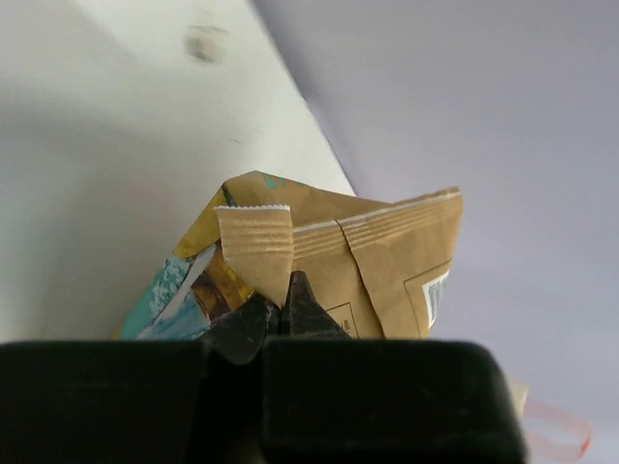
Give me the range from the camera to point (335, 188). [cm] 46.9
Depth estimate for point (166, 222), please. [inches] 9.3
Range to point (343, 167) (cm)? 49.4
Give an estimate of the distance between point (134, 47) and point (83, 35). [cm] 2.7
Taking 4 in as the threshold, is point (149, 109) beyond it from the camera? yes
